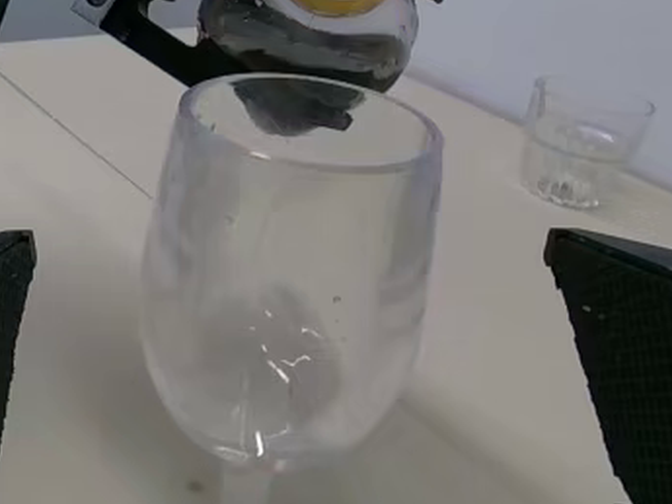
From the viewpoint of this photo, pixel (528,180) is 631 mm away.
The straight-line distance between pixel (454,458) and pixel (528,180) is 328 mm.
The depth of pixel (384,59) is 219 mm.
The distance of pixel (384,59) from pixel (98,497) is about 184 mm.
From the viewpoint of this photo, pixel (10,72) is 618 mm away.
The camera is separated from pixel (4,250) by 89 mm.
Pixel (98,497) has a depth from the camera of 279 mm.
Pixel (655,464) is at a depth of 86 mm.
